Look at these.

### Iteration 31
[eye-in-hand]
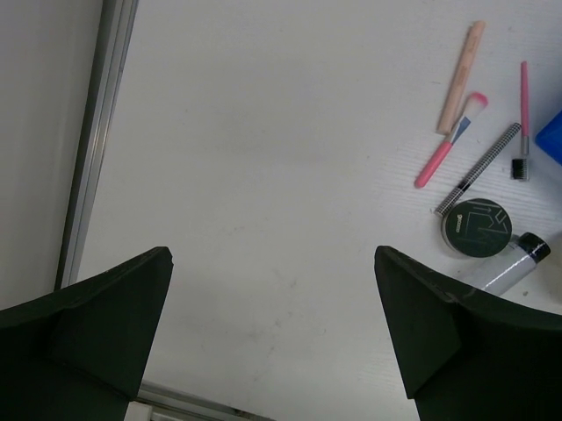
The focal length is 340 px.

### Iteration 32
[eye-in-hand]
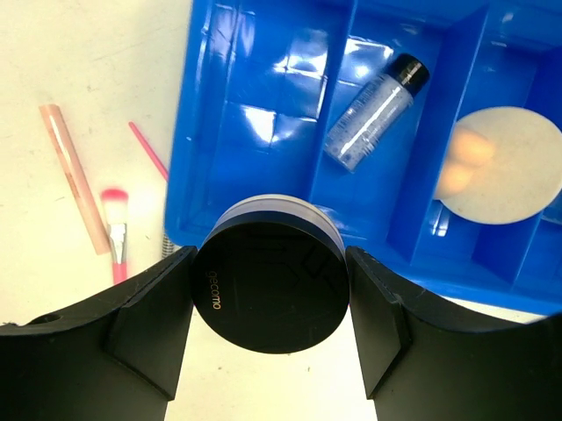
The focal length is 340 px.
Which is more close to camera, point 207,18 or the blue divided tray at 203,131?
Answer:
point 207,18
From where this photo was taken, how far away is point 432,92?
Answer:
about 269 mm
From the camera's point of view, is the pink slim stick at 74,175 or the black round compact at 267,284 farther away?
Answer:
the pink slim stick
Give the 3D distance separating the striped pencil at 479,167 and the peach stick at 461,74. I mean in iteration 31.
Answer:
about 106 mm
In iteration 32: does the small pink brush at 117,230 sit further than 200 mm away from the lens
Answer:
yes
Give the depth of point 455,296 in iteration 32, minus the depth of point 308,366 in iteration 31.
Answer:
-166 mm
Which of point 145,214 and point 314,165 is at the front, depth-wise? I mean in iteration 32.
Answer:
point 314,165
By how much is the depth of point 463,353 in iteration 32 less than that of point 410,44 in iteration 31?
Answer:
348 mm
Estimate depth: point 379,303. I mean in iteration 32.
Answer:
about 94 mm
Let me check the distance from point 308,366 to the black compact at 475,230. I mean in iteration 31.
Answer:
about 238 mm
